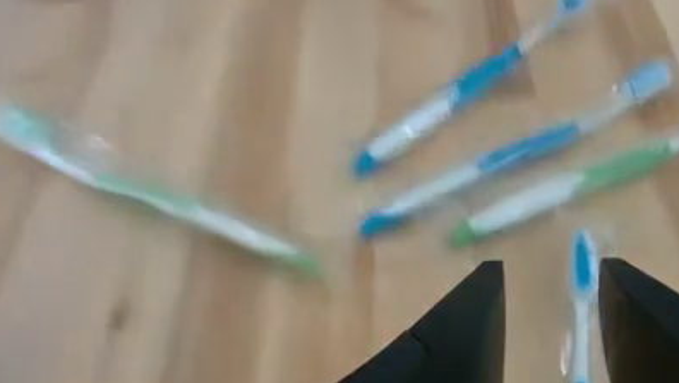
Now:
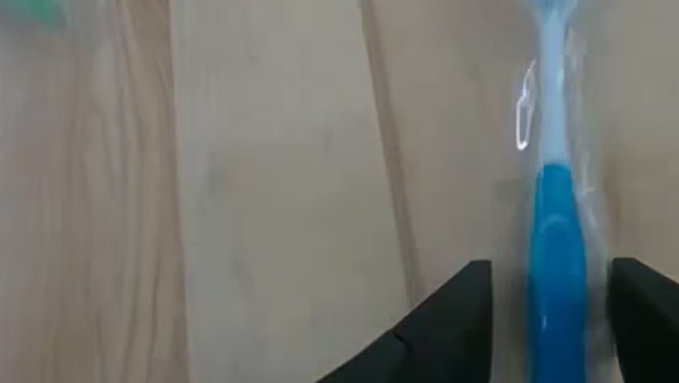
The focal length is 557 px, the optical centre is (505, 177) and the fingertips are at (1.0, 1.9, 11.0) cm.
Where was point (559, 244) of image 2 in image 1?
out of view
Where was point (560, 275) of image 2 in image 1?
out of view
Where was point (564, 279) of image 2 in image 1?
out of view
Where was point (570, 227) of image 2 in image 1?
out of view
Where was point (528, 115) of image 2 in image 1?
[568, 357]
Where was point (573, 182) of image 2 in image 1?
out of view
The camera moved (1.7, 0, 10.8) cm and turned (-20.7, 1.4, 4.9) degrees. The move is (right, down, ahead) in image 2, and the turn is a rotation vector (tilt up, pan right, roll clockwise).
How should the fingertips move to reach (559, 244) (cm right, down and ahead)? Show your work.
Match in image 1: out of view, so can't triangulate
Depth ≈ 10.9 cm
Right of the camera = (x - centre x) · depth / focal length = (559 - 505) · 10.9 / 557 = 1.1 cm
Down from the camera = (y - centre y) · depth / focal length = (244 - 177) · 10.9 / 557 = 1.3 cm
Offset = (right, down, depth) - fingertips = (1.1, 1.3, 10.9) - (1.0, 1.9, 11.0) = (0.1, -0.6, -0.1) cm
If I closed now, would that point be between the fingertips? yes
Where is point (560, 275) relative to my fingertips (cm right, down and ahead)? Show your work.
Match in image 1: out of view, so can't triangulate
Depth ≈ 10.7 cm
Right of the camera = (x - centre x) · depth / focal length = (560 - 505) · 10.7 / 557 = 1.1 cm
Down from the camera = (y - centre y) · depth / focal length = (275 - 177) · 10.7 / 557 = 1.9 cm
Offset = (right, down, depth) - fingertips = (1.1, 1.9, 10.7) - (1.0, 1.9, 11.0) = (0.1, 0.0, -0.3) cm
If I closed now, would that point be between the fingertips? yes
